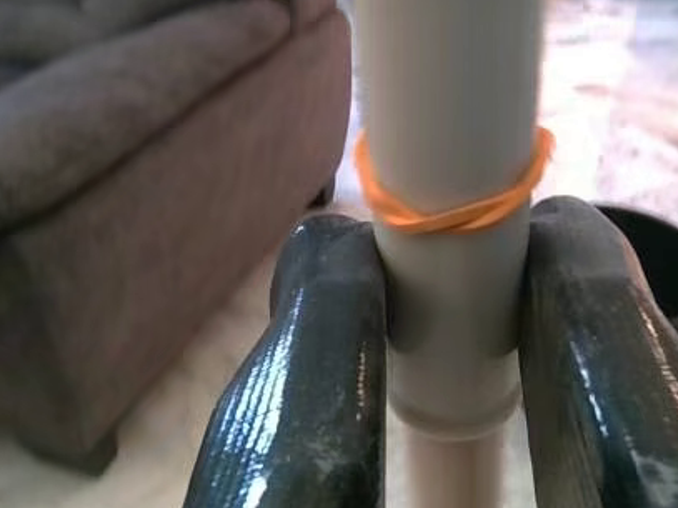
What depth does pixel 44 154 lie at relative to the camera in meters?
0.850

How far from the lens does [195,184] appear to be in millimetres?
1024

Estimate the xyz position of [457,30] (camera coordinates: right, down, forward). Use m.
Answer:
(0.011, -0.021, 0.063)

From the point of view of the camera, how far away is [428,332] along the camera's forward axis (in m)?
0.090

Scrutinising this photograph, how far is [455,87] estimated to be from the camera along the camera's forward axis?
67 millimetres

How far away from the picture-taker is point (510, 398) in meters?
0.104

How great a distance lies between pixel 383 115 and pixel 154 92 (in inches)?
35.99

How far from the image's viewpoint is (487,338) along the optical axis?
9.2 cm

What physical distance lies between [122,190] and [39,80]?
19.3cm

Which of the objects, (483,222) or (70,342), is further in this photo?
(70,342)

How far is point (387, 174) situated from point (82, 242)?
872 millimetres

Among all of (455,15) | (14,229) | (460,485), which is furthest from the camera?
(14,229)

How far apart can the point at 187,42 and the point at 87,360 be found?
0.469 meters

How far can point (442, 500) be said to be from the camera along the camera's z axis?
11.8cm

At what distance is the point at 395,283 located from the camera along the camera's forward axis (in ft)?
0.290

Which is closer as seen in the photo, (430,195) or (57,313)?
(430,195)

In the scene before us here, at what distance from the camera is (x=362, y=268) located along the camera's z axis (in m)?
0.083

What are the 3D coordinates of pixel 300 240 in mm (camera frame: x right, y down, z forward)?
(-5, -2, 98)

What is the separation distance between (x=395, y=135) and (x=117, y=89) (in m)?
0.904

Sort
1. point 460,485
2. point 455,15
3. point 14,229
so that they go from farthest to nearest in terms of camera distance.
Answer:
point 14,229 > point 460,485 > point 455,15

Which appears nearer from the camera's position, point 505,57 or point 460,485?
point 505,57

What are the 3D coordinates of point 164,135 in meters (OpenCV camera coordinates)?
(-0.238, -0.164, 0.953)
